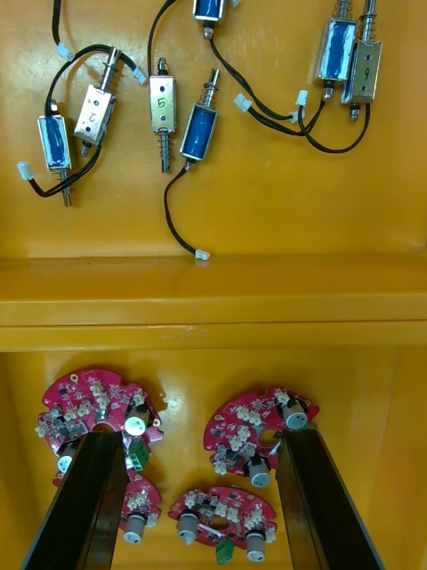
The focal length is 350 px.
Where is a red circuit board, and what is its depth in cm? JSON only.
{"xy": [240, 513], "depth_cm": 29.5}
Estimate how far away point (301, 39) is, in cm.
19.8
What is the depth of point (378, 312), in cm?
18.1
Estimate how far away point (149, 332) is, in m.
0.185
